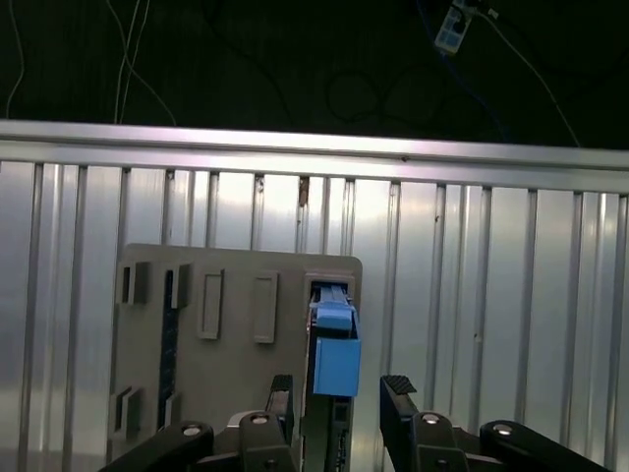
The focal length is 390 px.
[INFO] depth of point (451,79) (cm): 113.5
[INFO] point (262,155) camera range (cm): 34.3
[INFO] nearer to lens (point (288,48) / point (156,279)): point (156,279)
[INFO] distance between point (354,61) and point (262,155) (cm): 93.5
[INFO] front-most of point (354,61), point (422,241): point (422,241)
[INFO] measured depth of point (184,287) (cm): 32.3
